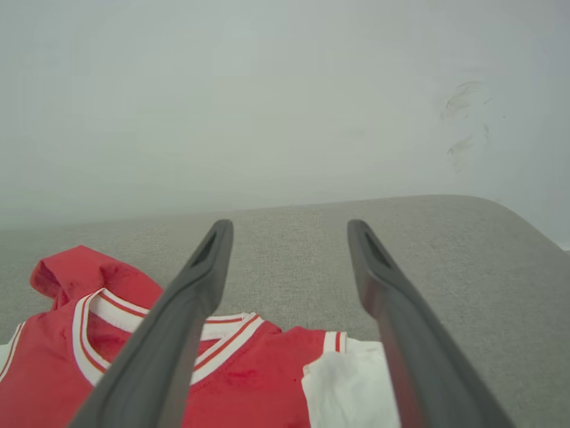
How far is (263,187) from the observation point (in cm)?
62.1

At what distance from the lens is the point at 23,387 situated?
212 mm

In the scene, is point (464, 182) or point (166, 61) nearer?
point (166, 61)

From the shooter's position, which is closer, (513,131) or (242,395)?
(242,395)

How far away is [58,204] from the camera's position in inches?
25.64

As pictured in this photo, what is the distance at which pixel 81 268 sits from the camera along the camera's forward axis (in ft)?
0.949

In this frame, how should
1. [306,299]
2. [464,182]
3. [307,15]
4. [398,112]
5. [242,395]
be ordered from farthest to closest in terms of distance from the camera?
[464,182] > [398,112] > [307,15] > [306,299] > [242,395]

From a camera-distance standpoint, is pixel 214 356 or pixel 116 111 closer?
pixel 214 356

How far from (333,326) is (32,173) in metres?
0.713

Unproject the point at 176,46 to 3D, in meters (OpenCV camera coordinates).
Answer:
(-0.186, -0.287, 0.490)

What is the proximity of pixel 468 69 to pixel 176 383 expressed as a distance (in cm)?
63.1

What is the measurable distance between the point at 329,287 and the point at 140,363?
0.848 ft

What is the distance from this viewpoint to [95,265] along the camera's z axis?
292 mm

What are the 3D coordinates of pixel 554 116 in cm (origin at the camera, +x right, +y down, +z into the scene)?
(52.1, -18.8, 53.4)

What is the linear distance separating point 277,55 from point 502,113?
435 millimetres

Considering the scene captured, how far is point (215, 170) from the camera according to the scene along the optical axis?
604 mm

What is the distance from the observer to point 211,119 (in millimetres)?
550

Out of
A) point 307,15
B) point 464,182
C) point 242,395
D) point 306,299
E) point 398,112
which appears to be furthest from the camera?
point 464,182

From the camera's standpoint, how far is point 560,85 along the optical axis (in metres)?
0.506

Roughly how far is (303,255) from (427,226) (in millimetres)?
174

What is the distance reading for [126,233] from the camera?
1.436 ft

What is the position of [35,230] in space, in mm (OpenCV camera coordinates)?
(-434, 30, 496)

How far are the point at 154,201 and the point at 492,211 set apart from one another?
636 millimetres
